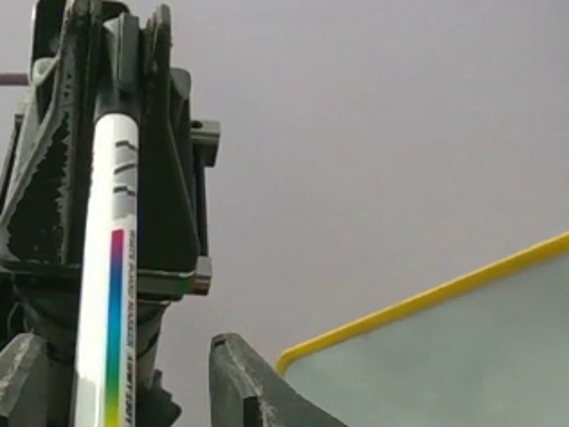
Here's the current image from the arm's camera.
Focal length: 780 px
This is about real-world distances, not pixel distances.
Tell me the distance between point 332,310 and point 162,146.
55.0 cm
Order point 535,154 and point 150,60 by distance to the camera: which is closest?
Point 150,60
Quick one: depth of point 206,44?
70.8 cm
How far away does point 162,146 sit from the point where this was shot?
20.0 cm
